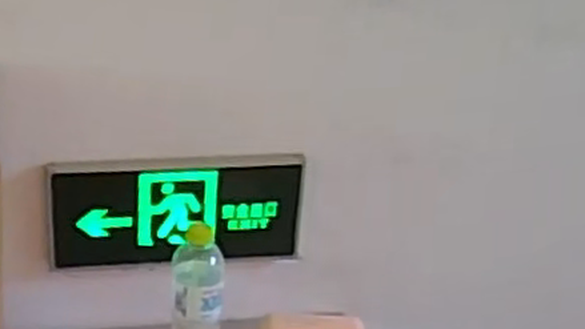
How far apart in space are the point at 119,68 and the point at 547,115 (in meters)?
0.697

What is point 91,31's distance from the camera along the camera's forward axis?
114.1 centimetres

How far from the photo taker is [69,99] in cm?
115.8

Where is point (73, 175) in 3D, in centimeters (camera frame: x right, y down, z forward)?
(-28.3, 1.3, 111.9)

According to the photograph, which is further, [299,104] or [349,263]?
[349,263]

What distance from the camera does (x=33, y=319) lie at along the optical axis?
1185mm

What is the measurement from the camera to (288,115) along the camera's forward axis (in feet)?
3.934

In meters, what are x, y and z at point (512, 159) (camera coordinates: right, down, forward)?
(0.351, -0.007, 1.483)

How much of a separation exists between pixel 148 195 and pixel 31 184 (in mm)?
155

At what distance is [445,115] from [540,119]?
149 millimetres

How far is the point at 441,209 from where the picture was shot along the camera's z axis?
4.925 ft

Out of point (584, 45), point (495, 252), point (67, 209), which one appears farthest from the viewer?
point (495, 252)

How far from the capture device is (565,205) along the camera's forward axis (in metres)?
1.572

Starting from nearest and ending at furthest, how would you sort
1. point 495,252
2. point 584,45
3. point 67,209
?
point 67,209 < point 584,45 < point 495,252

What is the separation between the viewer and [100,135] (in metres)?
1.170

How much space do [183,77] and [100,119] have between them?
12.6cm

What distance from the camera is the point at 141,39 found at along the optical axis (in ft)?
3.759

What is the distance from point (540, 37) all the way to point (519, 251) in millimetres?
387

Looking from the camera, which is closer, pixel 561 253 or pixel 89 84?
pixel 89 84

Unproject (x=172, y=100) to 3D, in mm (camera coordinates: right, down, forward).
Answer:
(-159, -85, 1161)

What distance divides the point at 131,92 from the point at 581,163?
0.789 m

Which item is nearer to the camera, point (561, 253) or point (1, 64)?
point (1, 64)

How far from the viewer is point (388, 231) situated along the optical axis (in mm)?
1499
